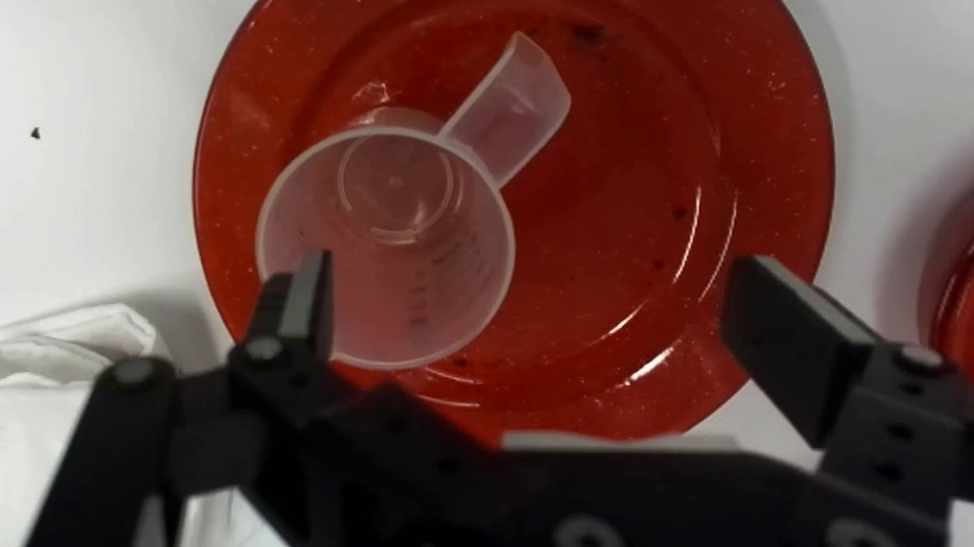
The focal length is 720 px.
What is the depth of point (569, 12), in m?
0.280
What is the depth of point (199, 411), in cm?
10.8
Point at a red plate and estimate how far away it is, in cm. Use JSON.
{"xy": [679, 179], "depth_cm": 29.9}
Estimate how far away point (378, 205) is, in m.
0.311
